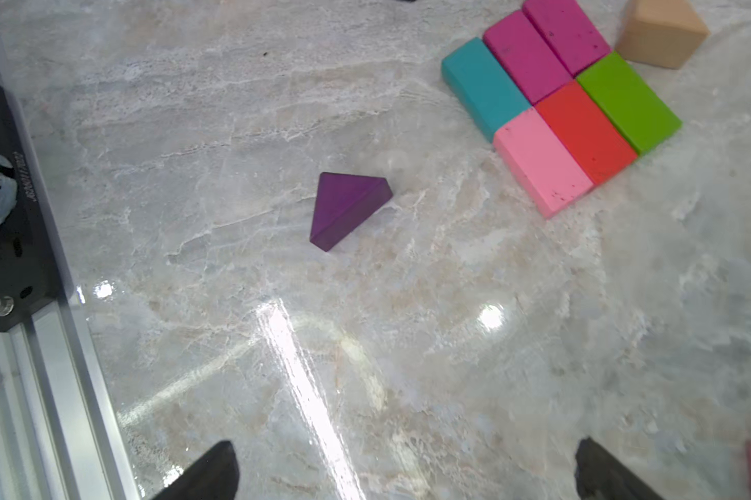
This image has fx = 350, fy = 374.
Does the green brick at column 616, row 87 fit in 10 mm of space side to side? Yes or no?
no
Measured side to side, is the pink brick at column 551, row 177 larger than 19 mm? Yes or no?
yes
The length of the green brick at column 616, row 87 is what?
60 mm
